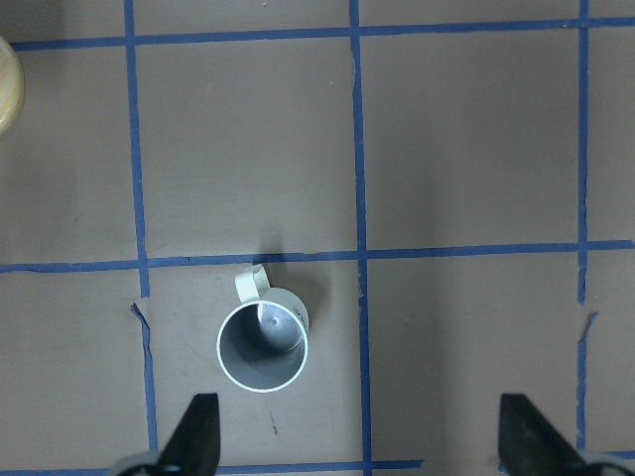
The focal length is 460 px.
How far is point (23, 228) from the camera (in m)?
0.500
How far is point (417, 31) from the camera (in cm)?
48.4
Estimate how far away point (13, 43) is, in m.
0.487
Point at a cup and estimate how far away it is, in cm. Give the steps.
Pixel: (263, 337)
Edges: (249, 390), (280, 288)
Apparent size = √((280 − 249)² + (390 − 288)²) = 107 px
True size ≈ 10.7 cm
Depth = focal length × true size / apparent size = 460 × 10.7 / 107 = 46.0 cm
